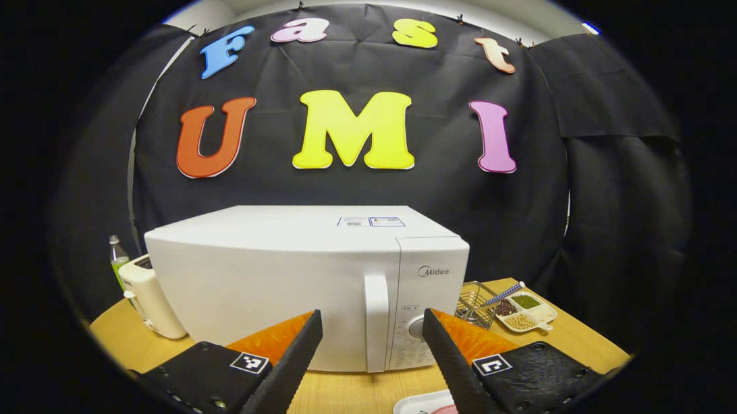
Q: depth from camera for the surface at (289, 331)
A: 103 mm
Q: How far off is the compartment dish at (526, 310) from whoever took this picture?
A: 318 mm
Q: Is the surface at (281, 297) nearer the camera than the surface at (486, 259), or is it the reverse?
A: The surface at (281, 297)
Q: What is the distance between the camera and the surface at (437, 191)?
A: 594 mm
